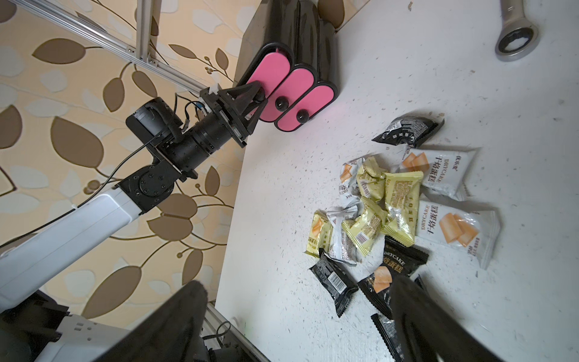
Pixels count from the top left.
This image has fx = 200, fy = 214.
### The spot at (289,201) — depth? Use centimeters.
48.6 centimeters from the camera.

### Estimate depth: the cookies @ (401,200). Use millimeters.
Maybe 256 millimeters.

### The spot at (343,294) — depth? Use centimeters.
About 29.8 centimeters.

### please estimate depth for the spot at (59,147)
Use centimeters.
Its depth is about 56.7 centimeters.

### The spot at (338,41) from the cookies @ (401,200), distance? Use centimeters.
I get 42.0 centimeters.

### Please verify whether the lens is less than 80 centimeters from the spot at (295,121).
yes

